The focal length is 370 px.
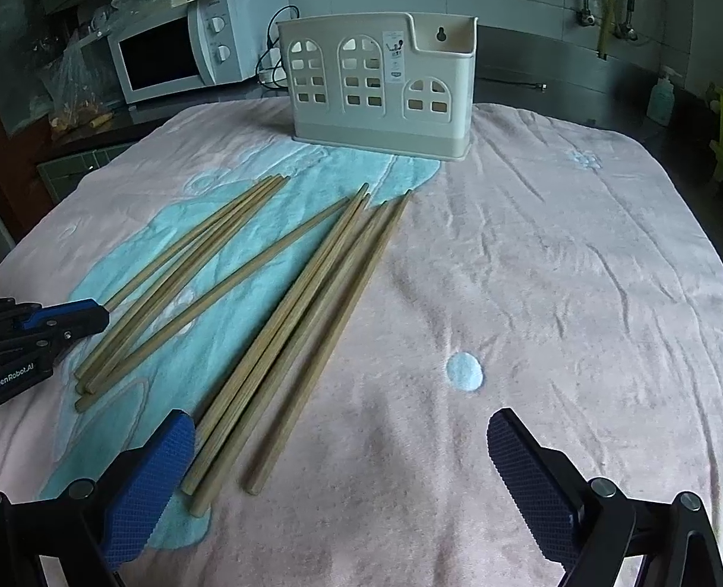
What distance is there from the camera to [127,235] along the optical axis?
0.277 m

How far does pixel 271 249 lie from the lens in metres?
0.240

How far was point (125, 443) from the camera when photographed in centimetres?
14.7

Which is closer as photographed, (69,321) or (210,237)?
(69,321)

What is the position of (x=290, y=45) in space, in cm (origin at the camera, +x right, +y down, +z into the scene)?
(-6.7, -25.4, 30.6)

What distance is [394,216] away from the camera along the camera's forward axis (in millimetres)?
261

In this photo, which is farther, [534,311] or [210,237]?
[210,237]

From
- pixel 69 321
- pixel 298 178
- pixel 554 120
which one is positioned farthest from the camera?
pixel 554 120

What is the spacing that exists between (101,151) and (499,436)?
103.4 cm

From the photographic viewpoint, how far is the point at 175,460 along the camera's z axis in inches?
3.42

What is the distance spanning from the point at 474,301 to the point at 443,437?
83mm

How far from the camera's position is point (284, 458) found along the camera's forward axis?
5.72 inches

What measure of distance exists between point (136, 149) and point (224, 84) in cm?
41.6

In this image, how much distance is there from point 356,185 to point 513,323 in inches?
6.97

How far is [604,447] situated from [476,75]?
0.838 meters

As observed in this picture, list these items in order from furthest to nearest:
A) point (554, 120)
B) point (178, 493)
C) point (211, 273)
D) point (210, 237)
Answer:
point (554, 120) → point (210, 237) → point (211, 273) → point (178, 493)

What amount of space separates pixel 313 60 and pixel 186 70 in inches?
25.17

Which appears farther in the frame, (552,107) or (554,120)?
(552,107)

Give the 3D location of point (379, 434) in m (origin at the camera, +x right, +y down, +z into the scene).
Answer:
(0.008, 0.061, 0.152)

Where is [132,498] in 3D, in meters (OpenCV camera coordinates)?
(-0.051, 0.046, 0.061)

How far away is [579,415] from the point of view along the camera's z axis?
14.9cm

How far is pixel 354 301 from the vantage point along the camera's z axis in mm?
205

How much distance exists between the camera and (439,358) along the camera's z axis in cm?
17.9
